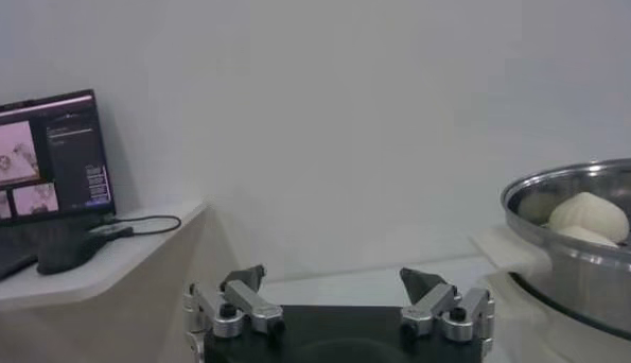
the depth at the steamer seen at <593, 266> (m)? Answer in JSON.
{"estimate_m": 0.269}
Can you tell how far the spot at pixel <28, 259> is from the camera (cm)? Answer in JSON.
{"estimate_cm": 50.0}
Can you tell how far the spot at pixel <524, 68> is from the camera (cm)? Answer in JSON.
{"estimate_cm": 64.0}
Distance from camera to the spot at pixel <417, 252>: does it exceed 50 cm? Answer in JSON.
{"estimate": true}
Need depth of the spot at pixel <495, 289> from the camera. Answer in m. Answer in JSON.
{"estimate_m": 0.384}
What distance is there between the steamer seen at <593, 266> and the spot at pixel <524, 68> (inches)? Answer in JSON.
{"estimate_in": 19.4}
